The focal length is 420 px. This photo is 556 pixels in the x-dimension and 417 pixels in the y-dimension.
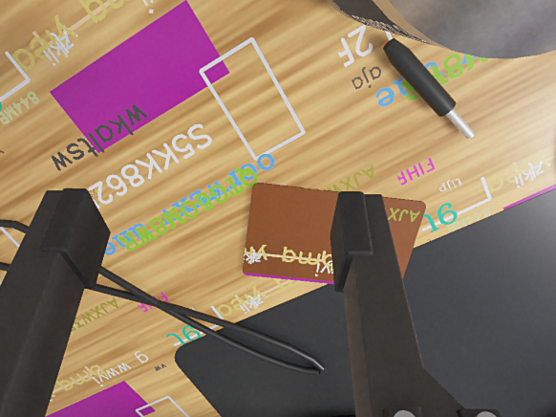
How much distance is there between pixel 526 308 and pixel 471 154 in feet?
0.343

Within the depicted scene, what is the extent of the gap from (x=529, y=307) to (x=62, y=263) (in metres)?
0.242

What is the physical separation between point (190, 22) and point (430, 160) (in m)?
0.123

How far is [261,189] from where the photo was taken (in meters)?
0.202

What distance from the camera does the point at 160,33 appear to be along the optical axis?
17.1cm

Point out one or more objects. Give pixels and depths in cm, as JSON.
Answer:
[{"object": "card", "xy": [304, 231], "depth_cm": 21.4}, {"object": "plug", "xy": [424, 83], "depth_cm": 17.4}]

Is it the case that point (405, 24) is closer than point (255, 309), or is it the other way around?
point (405, 24)

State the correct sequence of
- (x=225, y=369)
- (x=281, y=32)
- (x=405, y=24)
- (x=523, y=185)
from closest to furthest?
(x=405, y=24) < (x=281, y=32) < (x=523, y=185) < (x=225, y=369)

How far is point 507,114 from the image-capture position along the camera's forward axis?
19.0cm

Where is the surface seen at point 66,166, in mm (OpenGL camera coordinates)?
(-99, 19, -196)

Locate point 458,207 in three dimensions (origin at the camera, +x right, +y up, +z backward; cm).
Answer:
(8.9, 0.1, -21.1)

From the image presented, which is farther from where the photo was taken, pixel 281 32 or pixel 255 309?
pixel 255 309

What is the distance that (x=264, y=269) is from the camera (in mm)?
223

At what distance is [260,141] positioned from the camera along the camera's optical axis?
193mm

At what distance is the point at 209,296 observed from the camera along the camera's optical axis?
0.232 m

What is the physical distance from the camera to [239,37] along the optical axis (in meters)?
0.173

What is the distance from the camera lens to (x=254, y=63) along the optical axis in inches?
6.98

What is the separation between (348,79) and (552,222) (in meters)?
0.130
